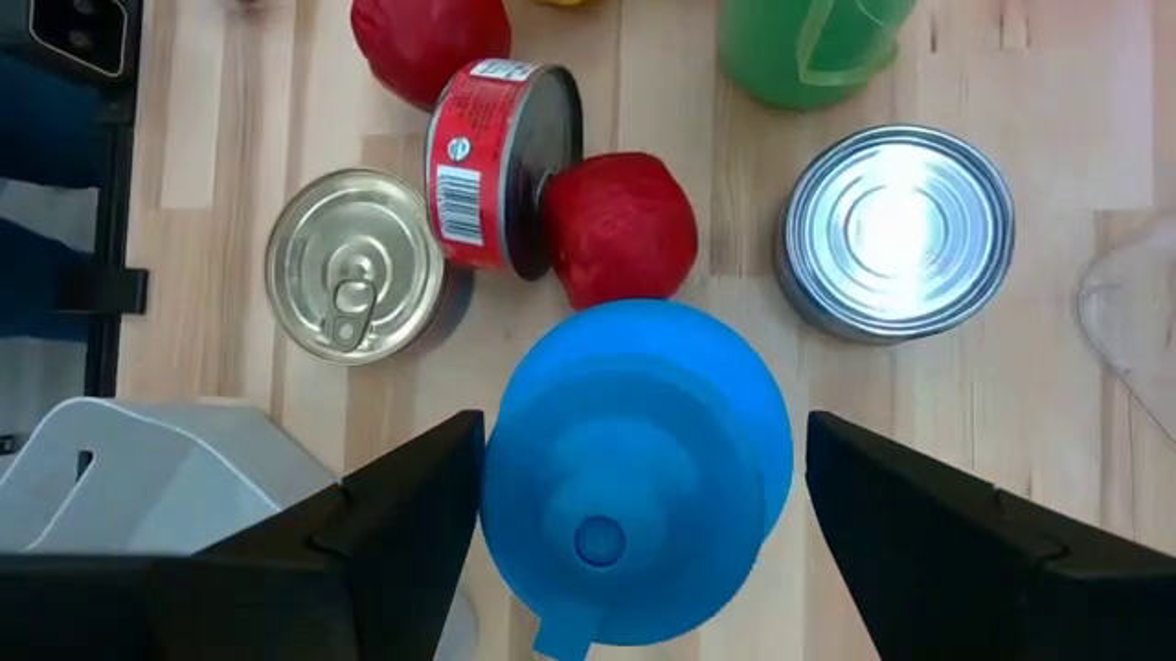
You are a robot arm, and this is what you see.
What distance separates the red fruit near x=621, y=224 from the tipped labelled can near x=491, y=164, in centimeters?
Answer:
4.9 centimeters
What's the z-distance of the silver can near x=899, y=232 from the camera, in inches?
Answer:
8.9 inches
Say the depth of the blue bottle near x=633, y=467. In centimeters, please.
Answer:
8.6 centimeters
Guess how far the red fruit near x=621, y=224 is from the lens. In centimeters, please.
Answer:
21.0 centimeters
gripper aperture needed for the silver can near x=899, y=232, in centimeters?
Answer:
8.3 centimeters
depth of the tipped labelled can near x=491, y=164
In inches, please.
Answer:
8.0 inches
